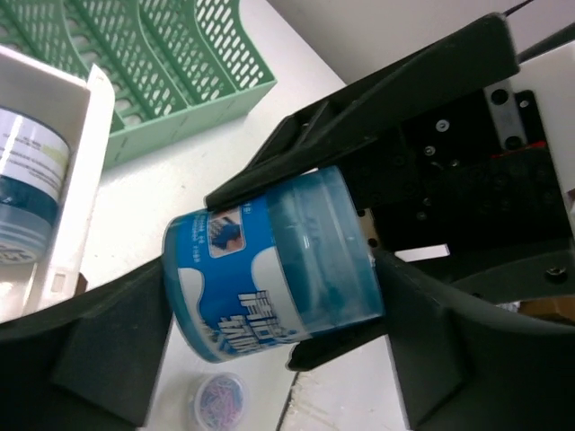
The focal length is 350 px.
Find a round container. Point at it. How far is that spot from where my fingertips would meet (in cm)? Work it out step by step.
Where the fingertips would meet: pixel (276, 259), depth ≈ 14.9 cm
Round container: pixel (34, 154), depth ≈ 18.1 cm
Ahead = object depth − fingertip depth = 18.1 − 14.9 = 3.2 cm
Right of the fingertips ≈ -12.7 cm
Down from the fingertips ≈ -5.1 cm
Straight-line distance = √(ahead² + right² + down²) = √(3.2² + (-12.7)² + (-5.1)²) = 14.1 cm
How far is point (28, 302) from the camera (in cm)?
20.5
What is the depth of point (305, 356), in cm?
14.4
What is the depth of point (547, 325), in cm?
6.9
